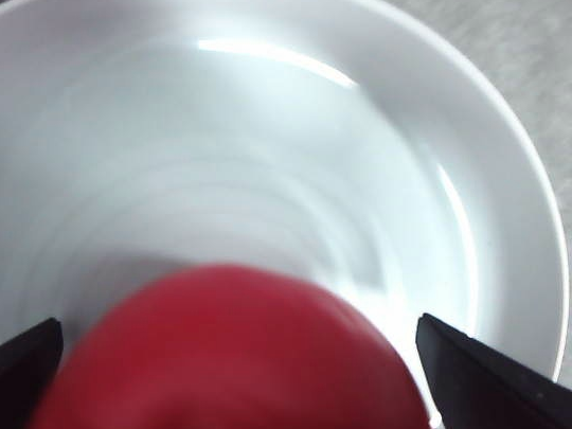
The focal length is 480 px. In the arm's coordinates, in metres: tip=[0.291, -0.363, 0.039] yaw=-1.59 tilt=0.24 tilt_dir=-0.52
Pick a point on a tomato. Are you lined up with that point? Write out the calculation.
Tomato: pixel (233, 385)
Going straight down, the gripper lands at: (244, 330)
Offset right in the picture: about -0.006 m
Offset up in the picture: about 0.002 m
Picture right, in the arm's axes = (cos(yaw), sin(yaw)) = (cos(-1.59), sin(-1.59)) = (-0.019, -1.000)
Picture up, in the arm's axes = (-sin(yaw), cos(yaw)) = (1.000, -0.019)
Move = offset right * picture right + offset up * picture up = -0.006 * (-0.019, -1.000) + 0.002 * (1.000, -0.019) = (0.002, 0.006) m
New position = tip + move = (0.291, -0.363) + (0.002, 0.006) = (0.293, -0.357) m
Length of the move = sqrt(0.002^2 + 0.006^2) = 0.006 m
Lined up (within 0.02 m)? 0.006 < 0.02, so yes
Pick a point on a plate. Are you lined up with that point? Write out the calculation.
Plate: pixel (213, 118)
Going straight down, the gripper lands at: (244, 330)
Offset right in the picture: about -0.007 m
Offset up in the picture: about 0.054 m
Picture right, in the arm's axes = (cos(yaw), sin(yaw)) = (cos(-1.59), sin(-1.59)) = (-0.019, -1.000)
Picture up, in the arm's axes = (-sin(yaw), cos(yaw)) = (1.000, -0.019)
Move = offset right * picture right + offset up * picture up = -0.007 * (-0.019, -1.000) + 0.054 * (1.000, -0.019) = (0.054, 0.006) m
New position = tip + move = (0.291, -0.363) + (0.054, 0.006) = (0.345, -0.357) m
Length of the move = sqrt(0.054^2 + 0.006^2) = 0.054 m
Lined up (within 0.02 m)? 0.054 >= 0.02, so no
